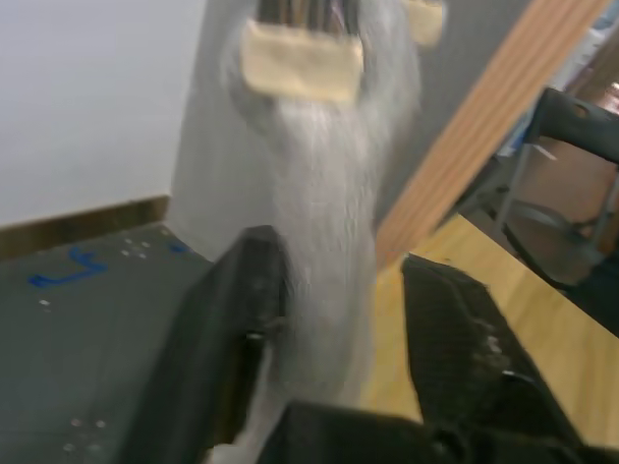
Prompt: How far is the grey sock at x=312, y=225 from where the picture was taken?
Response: 80 mm

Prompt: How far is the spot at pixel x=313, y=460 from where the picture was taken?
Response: 43 mm

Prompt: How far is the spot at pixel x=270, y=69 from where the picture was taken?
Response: 85 mm

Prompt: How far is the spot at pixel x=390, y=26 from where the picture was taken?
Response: 91 mm

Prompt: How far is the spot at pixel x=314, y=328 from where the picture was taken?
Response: 80 mm

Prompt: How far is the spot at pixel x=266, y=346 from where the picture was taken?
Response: 63 mm

